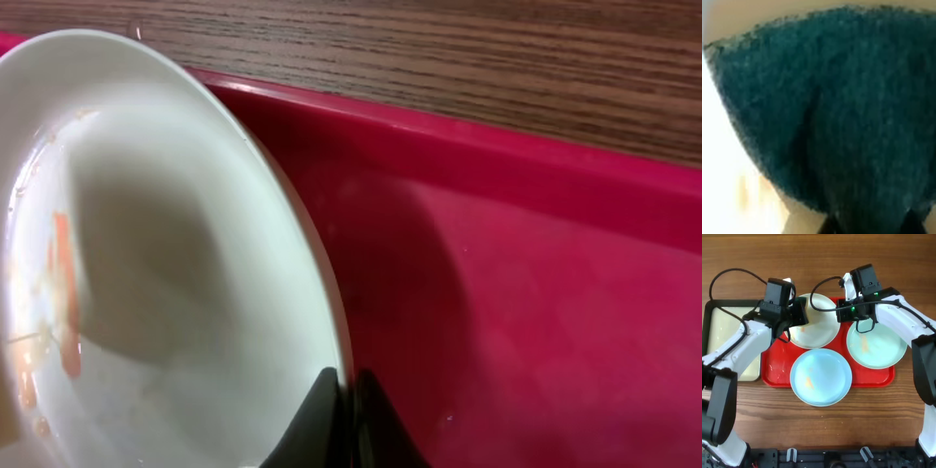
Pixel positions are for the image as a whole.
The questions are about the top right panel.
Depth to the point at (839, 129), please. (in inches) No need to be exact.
3in
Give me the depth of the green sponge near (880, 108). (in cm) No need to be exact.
7cm
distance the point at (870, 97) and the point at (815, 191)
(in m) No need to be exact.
0.02m
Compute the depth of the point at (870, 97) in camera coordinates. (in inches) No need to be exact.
3in
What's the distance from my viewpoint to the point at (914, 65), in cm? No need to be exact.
7cm
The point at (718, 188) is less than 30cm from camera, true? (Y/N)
Y
